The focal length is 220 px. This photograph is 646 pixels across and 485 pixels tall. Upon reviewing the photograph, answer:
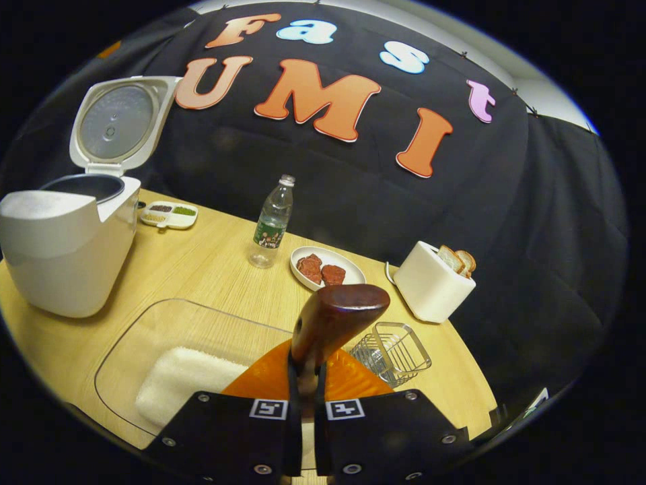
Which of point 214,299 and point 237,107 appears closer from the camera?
point 214,299

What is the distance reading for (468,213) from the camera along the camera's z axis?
775mm

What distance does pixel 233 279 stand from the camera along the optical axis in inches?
15.08

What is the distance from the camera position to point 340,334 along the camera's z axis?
0.081 meters

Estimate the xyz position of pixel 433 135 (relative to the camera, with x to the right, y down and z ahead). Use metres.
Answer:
(0.414, -0.446, 0.626)

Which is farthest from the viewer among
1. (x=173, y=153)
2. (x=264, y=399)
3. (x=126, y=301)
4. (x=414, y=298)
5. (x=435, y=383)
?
(x=173, y=153)

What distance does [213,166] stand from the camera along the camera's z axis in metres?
0.659

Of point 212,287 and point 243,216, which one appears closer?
point 212,287

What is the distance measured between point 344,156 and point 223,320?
25.86 inches

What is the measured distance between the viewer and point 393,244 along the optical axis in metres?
0.832

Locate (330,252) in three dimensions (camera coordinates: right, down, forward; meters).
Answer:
(0.020, 0.031, 0.602)

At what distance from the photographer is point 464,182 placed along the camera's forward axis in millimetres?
715

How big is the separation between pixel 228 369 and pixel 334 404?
0.200 meters

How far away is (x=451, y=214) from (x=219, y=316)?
90.2 cm

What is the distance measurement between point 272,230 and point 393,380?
35.6 cm

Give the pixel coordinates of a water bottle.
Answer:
[272, 222]

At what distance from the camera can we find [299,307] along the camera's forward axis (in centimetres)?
37.8

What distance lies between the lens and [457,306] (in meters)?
0.447

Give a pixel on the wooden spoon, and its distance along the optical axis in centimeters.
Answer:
[333,320], 7.6 centimeters
